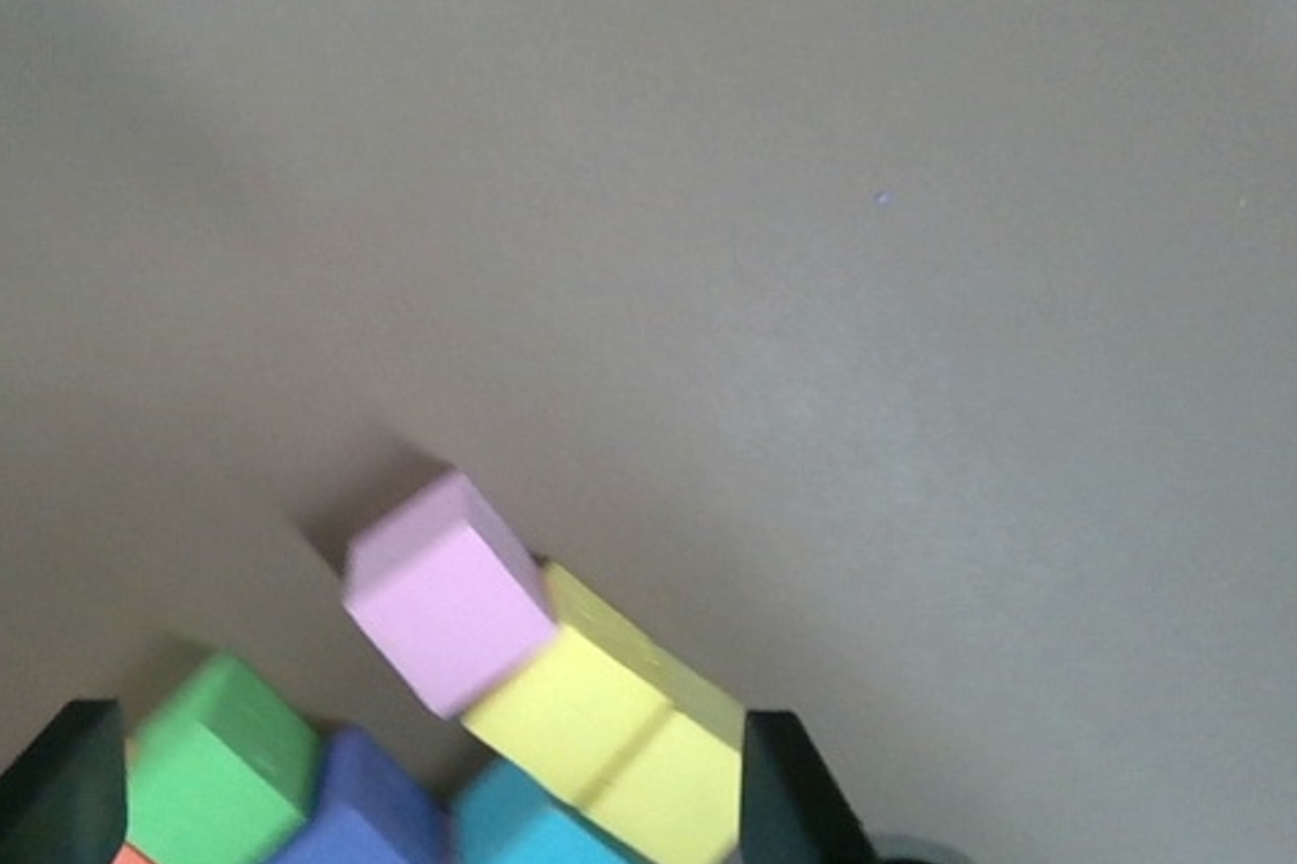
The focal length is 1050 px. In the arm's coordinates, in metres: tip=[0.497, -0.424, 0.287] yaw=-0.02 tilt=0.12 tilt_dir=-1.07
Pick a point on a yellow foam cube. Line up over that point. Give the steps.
Yellow foam cube: at (670, 800)
Going straight down, the gripper lands at: (436, 383)
Offset right in the image: about 0.089 m
Offset up in the image: about -0.163 m
Image right, in the arm's axes = (cos(yaw), sin(yaw)) = (cos(-0.02), sin(-0.02)) = (1.000, -0.020)
Image up, in the arm's axes = (-sin(yaw), cos(yaw)) = (0.020, 1.000)
Move = offset right * image right + offset up * image up = 0.089 * (1.000, -0.020) + (-0.163) * (0.020, 1.000) = (0.086, -0.165) m
New position = tip + move = (0.497, -0.424) + (0.086, -0.165) = (0.583, -0.589) m
Distance to move = sqrt(0.086^2 + (-0.165)^2) = 0.186 m
Lined up before the move (within 0.02 m)? 0.186 >= 0.02, so no
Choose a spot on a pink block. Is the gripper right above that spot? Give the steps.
Pink block: at (448, 591)
Going straight down, the gripper lands at: (436, 383)
Offset right in the image: about 0.002 m
Offset up in the image: about -0.068 m
Image right, in the arm's axes = (cos(yaw), sin(yaw)) = (cos(-0.02), sin(-0.02)) = (1.000, -0.020)
Image up, in the arm's axes = (-sin(yaw), cos(yaw)) = (0.020, 1.000)
Move = offset right * image right + offset up * image up = 0.002 * (1.000, -0.020) + (-0.068) * (0.020, 1.000) = (0.001, -0.068) m
New position = tip + move = (0.497, -0.424) + (0.001, -0.068) = (0.498, -0.492) m
Distance to move = sqrt(0.001^2 + (-0.068)^2) = 0.068 m
Lined up (within 0.02 m)? 0.068 >= 0.02, so no
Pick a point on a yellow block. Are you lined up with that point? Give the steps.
Yellow block: at (586, 694)
Going straight down, the gripper lands at: (436, 383)
Offset right in the image: about 0.055 m
Offset up in the image: about -0.117 m
Image right, in the arm's axes = (cos(yaw), sin(yaw)) = (cos(-0.02), sin(-0.02)) = (1.000, -0.020)
Image up, in the arm's axes = (-sin(yaw), cos(yaw)) = (0.020, 1.000)
Move = offset right * image right + offset up * image up = 0.055 * (1.000, -0.020) + (-0.117) * (0.020, 1.000) = (0.053, -0.118) m
New position = tip + move = (0.497, -0.424) + (0.053, -0.118) = (0.550, -0.542) m
Distance to move = sqrt(0.053^2 + (-0.118)^2) = 0.129 m
Lined up (within 0.02 m)? 0.129 >= 0.02, so no
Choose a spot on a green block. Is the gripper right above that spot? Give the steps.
Green block: at (226, 767)
Going straight down, the gripper lands at: (436, 383)
Offset right in the image: about -0.089 m
Offset up in the image: about -0.142 m
Image right, in the arm's axes = (cos(yaw), sin(yaw)) = (cos(-0.02), sin(-0.02)) = (1.000, -0.020)
Image up, in the arm's axes = (-sin(yaw), cos(yaw)) = (0.020, 1.000)
Move = offset right * image right + offset up * image up = -0.089 * (1.000, -0.020) + (-0.142) * (0.020, 1.000) = (-0.092, -0.140) m
New position = tip + move = (0.497, -0.424) + (-0.092, -0.140) = (0.405, -0.564) m
Distance to move = sqrt((-0.092)^2 + (-0.140)^2) = 0.168 m
Lined up (within 0.02 m)? 0.168 >= 0.02, so no
